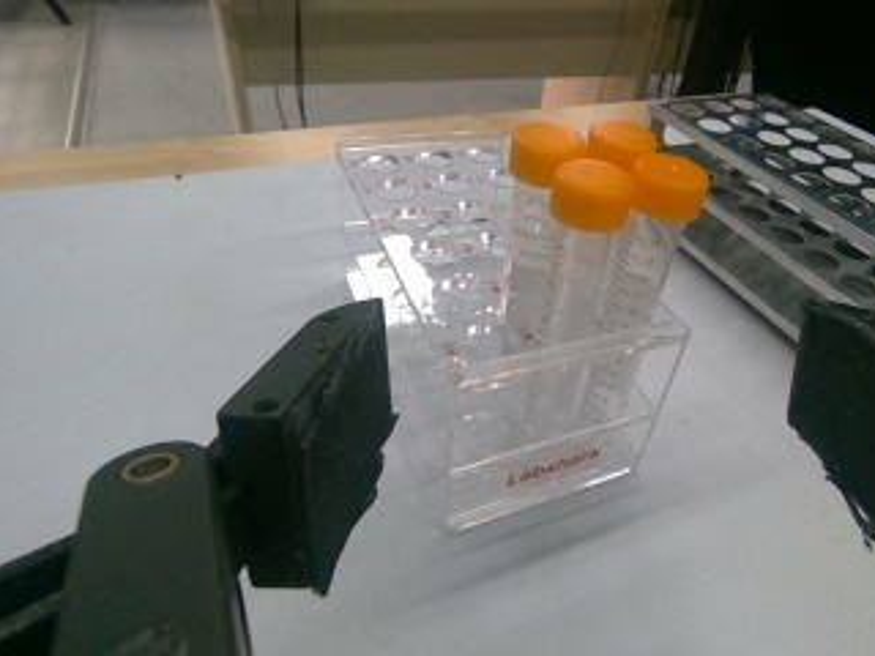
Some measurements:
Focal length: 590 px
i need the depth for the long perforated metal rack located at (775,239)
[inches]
11.7 in
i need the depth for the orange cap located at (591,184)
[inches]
5.8 in
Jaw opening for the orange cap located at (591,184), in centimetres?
1.9 cm
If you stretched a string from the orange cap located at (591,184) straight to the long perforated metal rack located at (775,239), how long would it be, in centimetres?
18.6 cm
